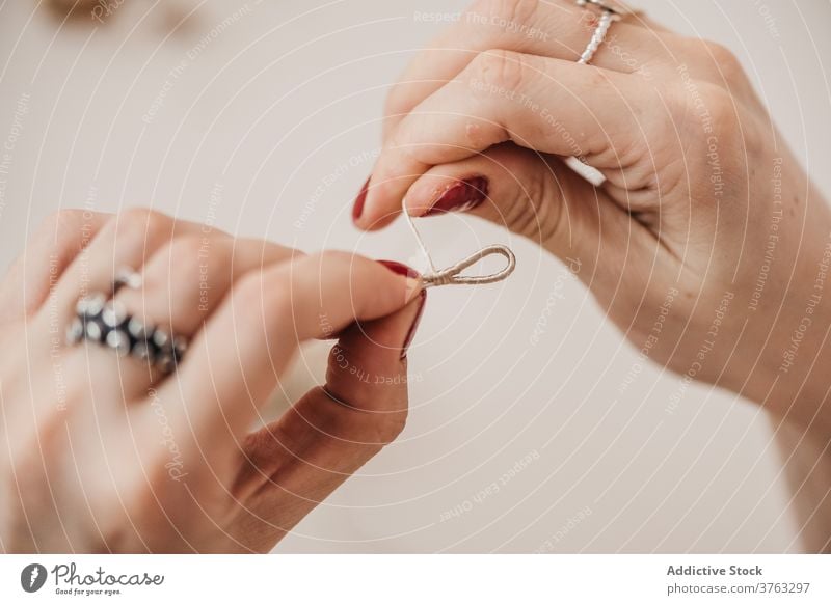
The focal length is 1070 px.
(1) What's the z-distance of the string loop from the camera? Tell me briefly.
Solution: About 0.197m from the camera.
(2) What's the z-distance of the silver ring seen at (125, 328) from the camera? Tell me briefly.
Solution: About 0.182m from the camera.
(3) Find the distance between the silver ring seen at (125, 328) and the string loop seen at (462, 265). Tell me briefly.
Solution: Roughly 0.061m.
